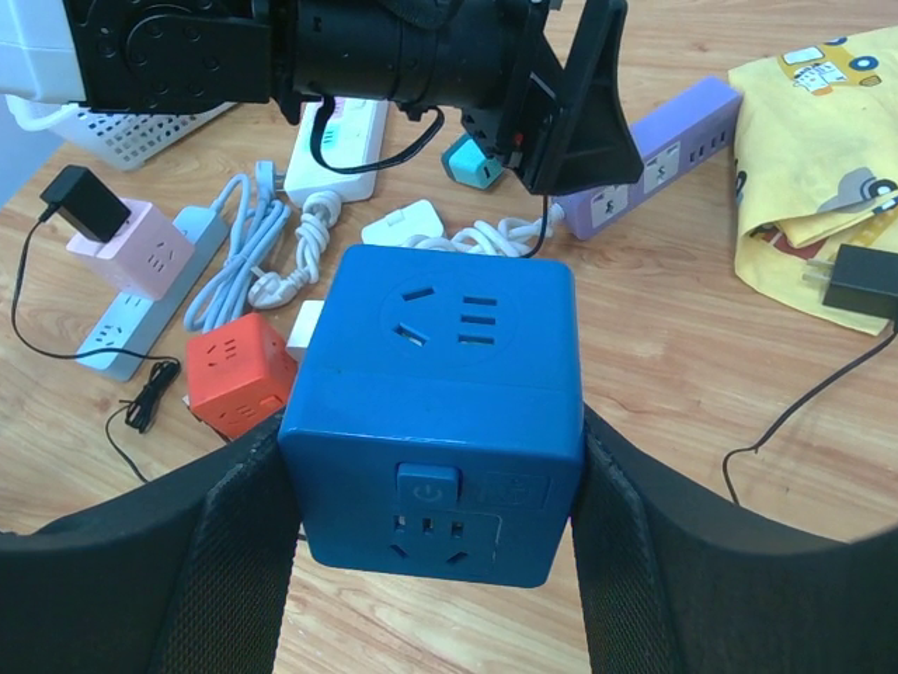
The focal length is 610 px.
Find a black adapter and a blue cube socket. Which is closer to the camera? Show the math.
Black adapter: pixel (76, 195), depth ~ 44.2 cm
Blue cube socket: pixel (431, 424), depth ~ 11.2 cm
Compare the depths: 11.2 < 44.2
Answer: blue cube socket
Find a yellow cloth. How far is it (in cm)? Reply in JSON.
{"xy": [890, 115], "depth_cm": 41.4}
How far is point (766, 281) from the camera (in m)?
0.409
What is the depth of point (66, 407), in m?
0.512
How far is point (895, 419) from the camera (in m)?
0.348
